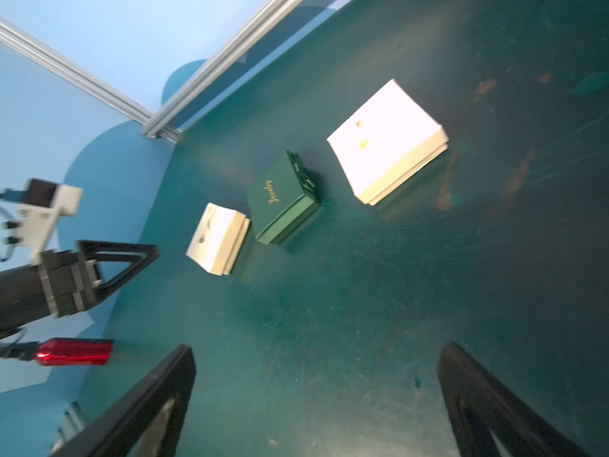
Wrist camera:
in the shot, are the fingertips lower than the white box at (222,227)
yes
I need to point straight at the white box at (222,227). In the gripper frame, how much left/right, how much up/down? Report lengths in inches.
left 5.3 inches, down 3.5 inches
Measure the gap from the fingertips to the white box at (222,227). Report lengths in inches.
~12.3 inches
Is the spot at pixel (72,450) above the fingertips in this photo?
no
